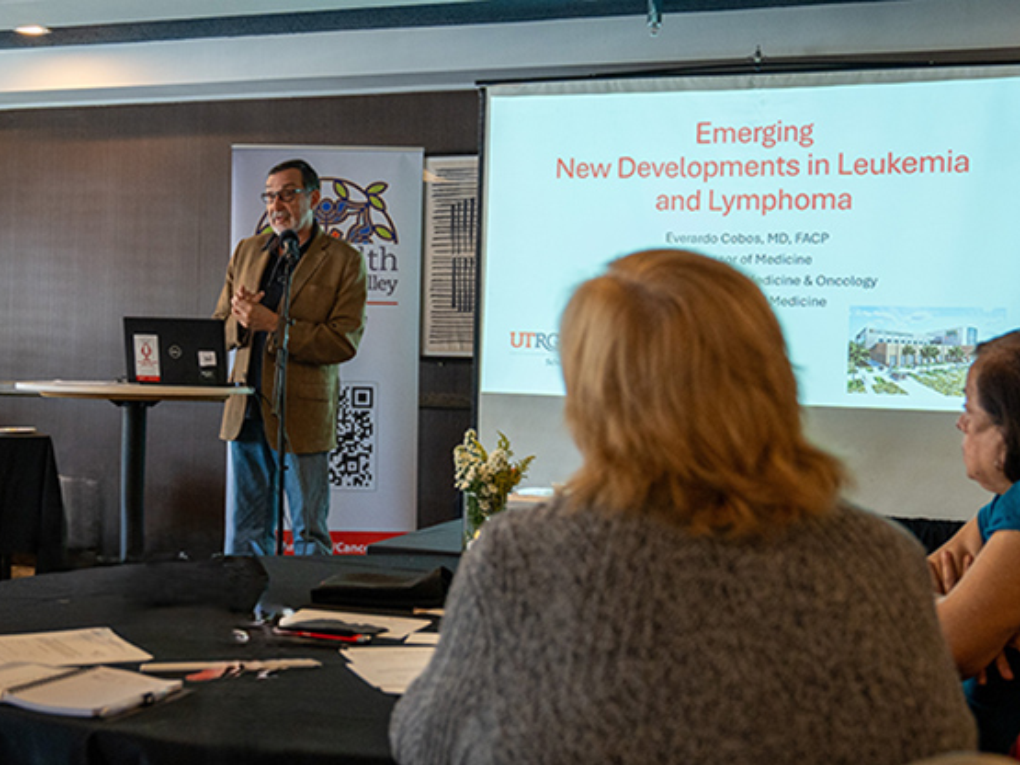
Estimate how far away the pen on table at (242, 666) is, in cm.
154.4
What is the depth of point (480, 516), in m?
2.47
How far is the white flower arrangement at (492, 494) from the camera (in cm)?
242.6
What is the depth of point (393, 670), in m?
1.59
